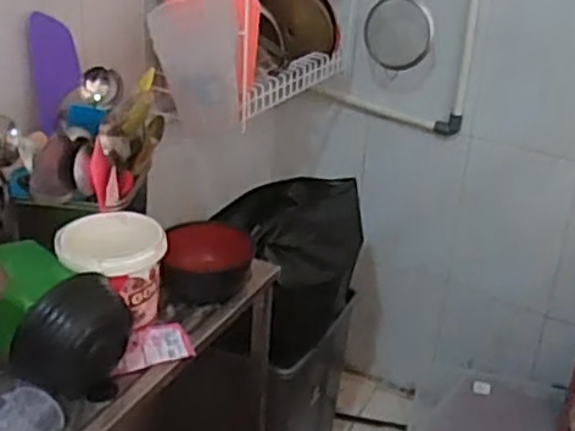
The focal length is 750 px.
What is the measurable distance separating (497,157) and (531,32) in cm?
28.9

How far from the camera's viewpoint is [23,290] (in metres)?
0.89

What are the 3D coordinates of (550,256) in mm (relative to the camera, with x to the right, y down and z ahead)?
(594, 93, 1657)

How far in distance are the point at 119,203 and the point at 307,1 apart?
66.7cm

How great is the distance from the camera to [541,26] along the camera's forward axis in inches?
57.77

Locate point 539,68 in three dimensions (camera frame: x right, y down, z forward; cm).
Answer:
(51.8, -30.2, 149.9)

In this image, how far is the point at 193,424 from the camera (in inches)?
59.55

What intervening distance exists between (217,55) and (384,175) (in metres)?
0.75

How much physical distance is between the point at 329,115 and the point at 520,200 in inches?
19.43

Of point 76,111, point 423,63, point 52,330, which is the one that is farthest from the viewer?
point 423,63

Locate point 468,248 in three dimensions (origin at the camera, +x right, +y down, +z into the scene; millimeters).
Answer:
(432, 80, 1764)

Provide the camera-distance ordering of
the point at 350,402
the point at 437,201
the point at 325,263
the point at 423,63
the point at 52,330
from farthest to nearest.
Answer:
the point at 350,402 → the point at 437,201 → the point at 423,63 → the point at 325,263 → the point at 52,330

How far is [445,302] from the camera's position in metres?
1.84

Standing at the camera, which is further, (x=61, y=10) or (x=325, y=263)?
(x=325, y=263)

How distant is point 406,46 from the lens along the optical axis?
1.58m

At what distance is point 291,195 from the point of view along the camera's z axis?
148.1 centimetres

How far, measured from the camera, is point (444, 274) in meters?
1.82

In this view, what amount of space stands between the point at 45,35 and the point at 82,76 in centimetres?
7.3

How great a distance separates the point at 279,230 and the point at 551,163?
0.67 m

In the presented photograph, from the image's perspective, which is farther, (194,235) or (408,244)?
(408,244)

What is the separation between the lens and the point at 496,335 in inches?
70.04

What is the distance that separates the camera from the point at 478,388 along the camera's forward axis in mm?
1679
